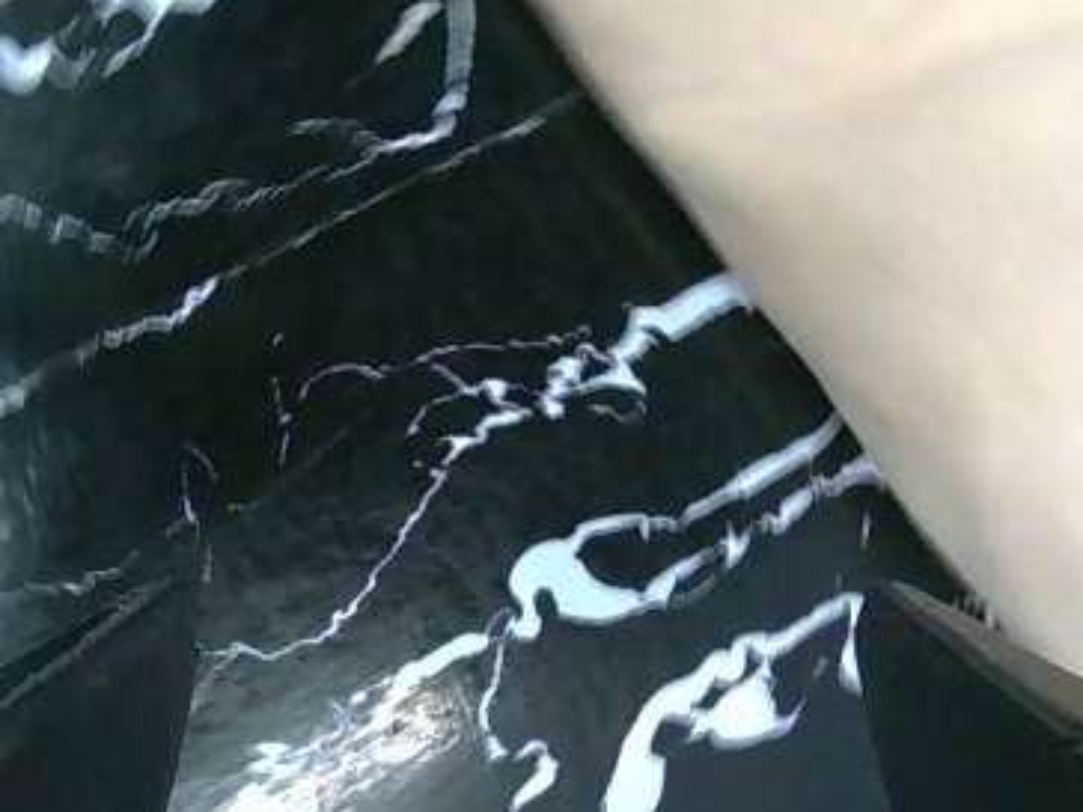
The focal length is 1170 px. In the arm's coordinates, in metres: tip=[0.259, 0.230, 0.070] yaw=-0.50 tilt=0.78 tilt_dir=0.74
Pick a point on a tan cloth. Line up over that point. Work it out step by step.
Tan cloth: pixel (1048, 55)
Where the gripper would land: (422, 526)
Offset right in the picture ≈ 0.095 m
Offset up in the picture ≈ 0.078 m
Picture right, in the arm's axes = (cos(yaw), sin(yaw)) = (cos(-0.50), sin(-0.50)) = (0.878, -0.479)
Picture up, in the arm's axes = (-sin(yaw), cos(yaw)) = (0.479, 0.878)
Move = offset right × picture right + offset up × picture up = 0.095 × (0.878, -0.479) + 0.078 × (0.479, 0.878) = (0.121, 0.023) m
Goal = tip + move = (0.259, 0.230) + (0.121, 0.023) = (0.380, 0.253) m
Distance to move = √(0.121² + 0.023²) = 0.123 m
Lined up to begin with (within 0.02 m)? 0.123 ≥ 0.02, so no
